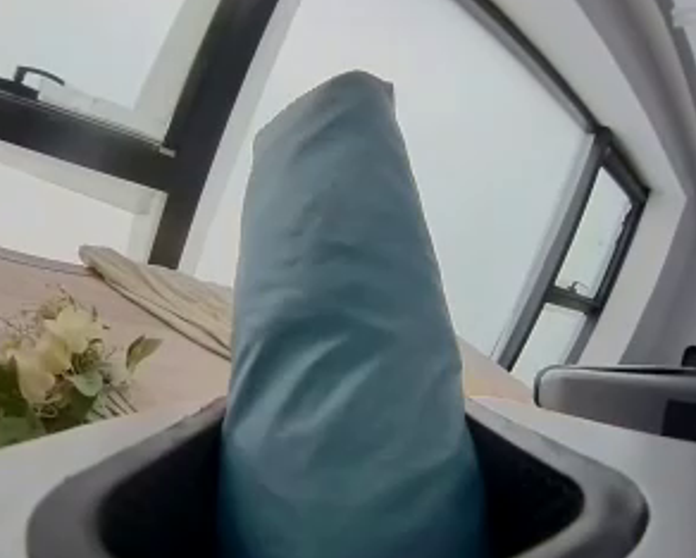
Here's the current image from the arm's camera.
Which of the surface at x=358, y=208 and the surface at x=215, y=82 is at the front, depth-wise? surface at x=358, y=208
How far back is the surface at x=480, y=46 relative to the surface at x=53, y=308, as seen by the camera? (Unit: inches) 31.6
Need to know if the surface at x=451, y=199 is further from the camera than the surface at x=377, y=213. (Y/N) Y
